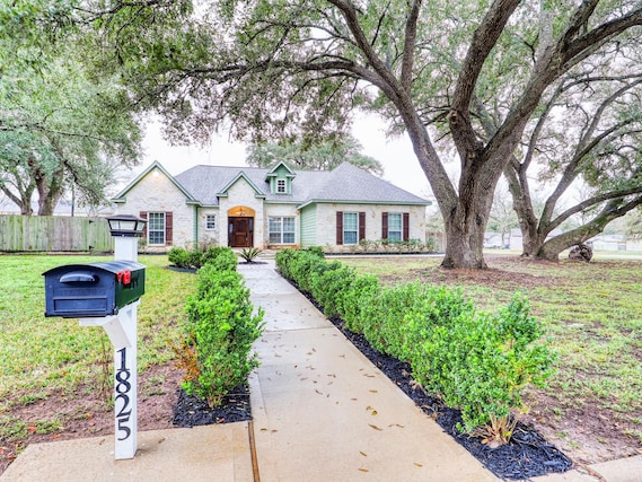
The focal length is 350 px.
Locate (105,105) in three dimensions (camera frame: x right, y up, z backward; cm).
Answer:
(-460, 290, -763)

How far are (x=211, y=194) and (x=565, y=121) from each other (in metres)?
17.5

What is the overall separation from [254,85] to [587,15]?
22.3 ft

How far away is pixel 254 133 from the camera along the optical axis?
981 cm

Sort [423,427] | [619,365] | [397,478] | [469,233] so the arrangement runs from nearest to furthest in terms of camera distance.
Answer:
[397,478] < [423,427] < [619,365] < [469,233]

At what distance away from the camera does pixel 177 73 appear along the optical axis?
7699 mm

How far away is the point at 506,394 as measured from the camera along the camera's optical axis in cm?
193

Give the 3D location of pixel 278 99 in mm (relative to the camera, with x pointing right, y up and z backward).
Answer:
(-1153, 3838, -9566)

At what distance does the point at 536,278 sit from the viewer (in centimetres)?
911

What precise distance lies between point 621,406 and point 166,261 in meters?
14.4

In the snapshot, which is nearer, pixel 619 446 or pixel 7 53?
pixel 619 446

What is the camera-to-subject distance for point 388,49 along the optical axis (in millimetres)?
9278

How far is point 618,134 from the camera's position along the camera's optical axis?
12.6 meters

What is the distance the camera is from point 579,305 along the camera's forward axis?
233 inches

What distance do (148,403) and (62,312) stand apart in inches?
58.9

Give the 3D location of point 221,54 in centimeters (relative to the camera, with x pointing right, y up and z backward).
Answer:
(-215, 405, -769)

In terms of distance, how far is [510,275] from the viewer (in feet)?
29.8

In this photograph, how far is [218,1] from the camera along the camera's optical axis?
6559mm

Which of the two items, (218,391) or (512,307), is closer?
(512,307)

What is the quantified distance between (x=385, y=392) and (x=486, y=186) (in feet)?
25.3

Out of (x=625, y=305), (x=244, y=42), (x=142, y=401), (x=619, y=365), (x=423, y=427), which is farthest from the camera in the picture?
(x=244, y=42)

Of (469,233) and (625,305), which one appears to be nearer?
(625,305)

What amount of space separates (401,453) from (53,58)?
21.7ft
